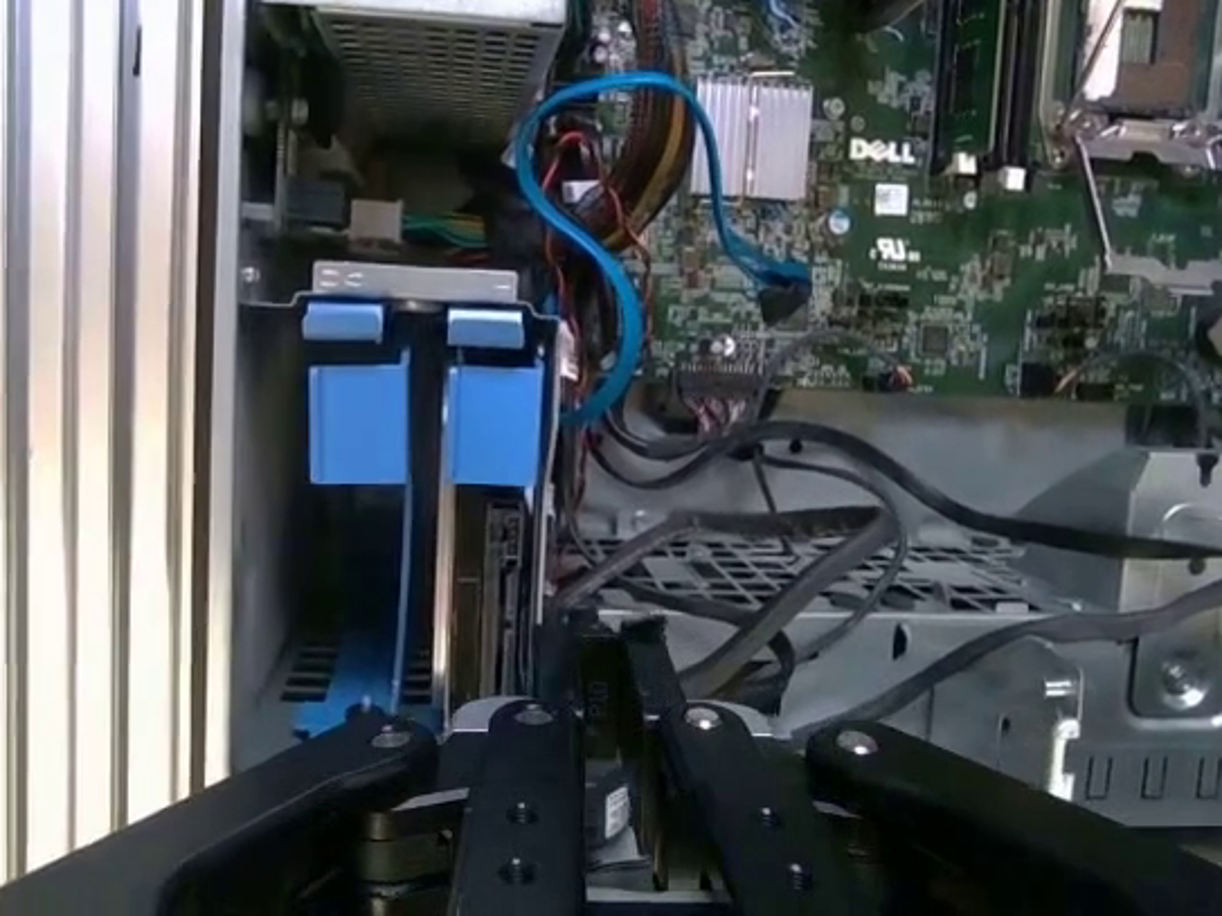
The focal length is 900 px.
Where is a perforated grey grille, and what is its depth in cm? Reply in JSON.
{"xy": [437, 82], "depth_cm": 23.0}
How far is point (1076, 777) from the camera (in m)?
0.28
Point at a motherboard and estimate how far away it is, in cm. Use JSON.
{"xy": [977, 230], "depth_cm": 34.7}
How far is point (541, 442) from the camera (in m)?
0.20
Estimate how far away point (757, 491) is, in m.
0.36
